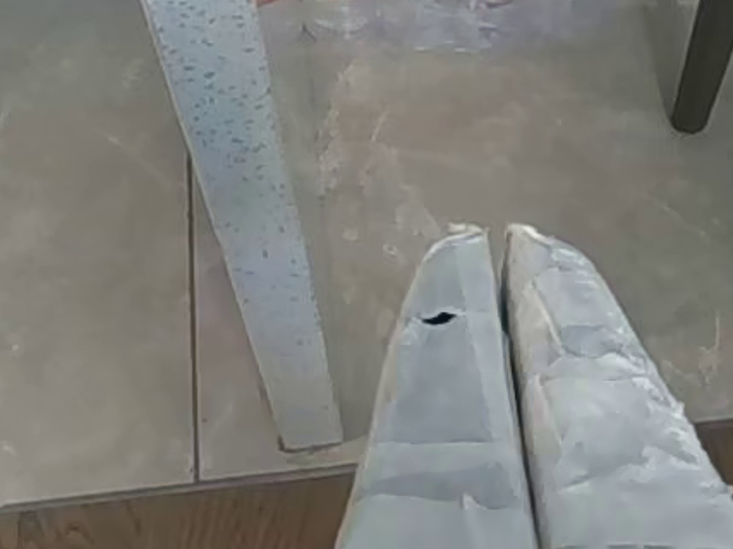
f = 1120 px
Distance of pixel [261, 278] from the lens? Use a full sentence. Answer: From where the picture was taken, pixel [261, 278] is about 58.2 centimetres away.
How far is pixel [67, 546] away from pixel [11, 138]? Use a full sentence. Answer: A string stretched from pixel [67, 546] to pixel [11, 138] would measure 35.9 centimetres.
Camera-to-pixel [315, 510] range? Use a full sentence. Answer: Looking through the camera, pixel [315, 510] is about 73.9 centimetres away.
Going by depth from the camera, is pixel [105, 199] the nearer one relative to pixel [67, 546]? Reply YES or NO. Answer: NO
